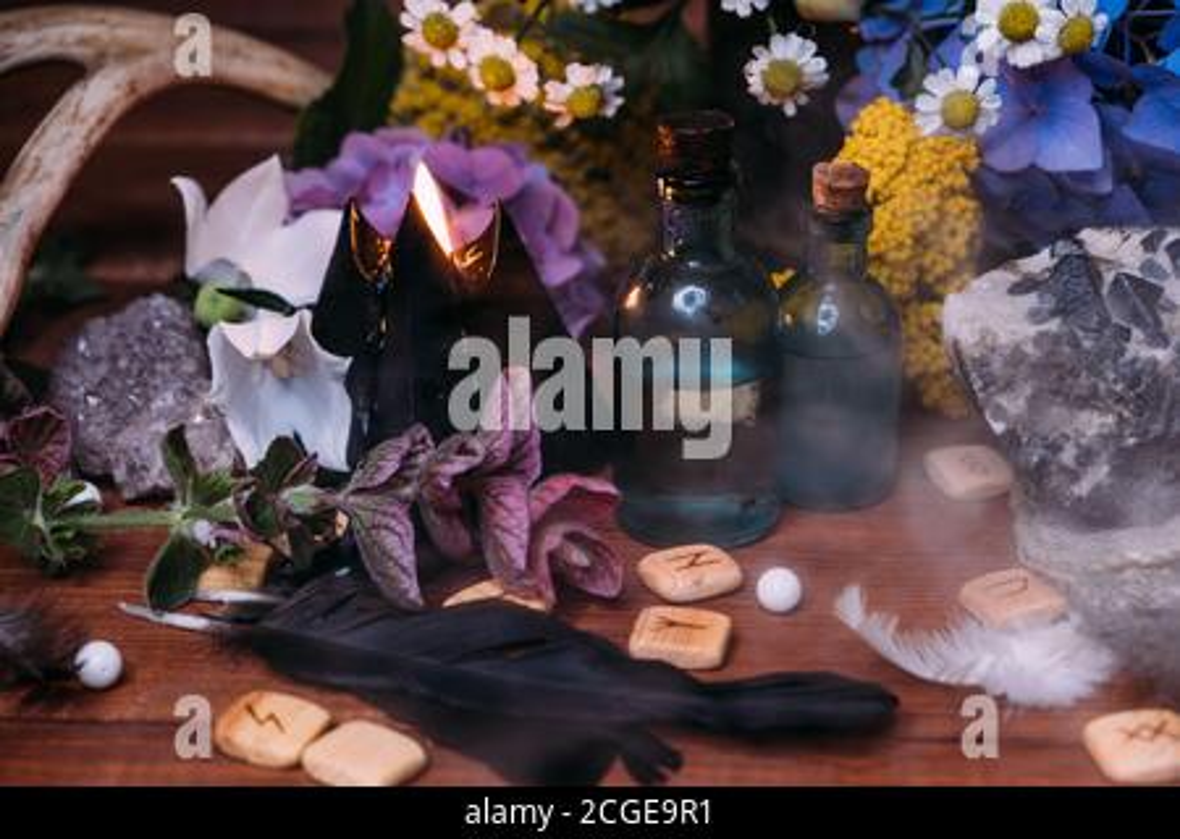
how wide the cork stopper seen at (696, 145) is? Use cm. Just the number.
2.1
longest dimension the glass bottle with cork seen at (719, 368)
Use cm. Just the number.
12.0
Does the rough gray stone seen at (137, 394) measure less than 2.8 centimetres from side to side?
No
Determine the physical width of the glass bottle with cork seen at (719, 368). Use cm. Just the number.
4.5
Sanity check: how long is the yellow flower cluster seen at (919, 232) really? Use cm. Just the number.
9.0
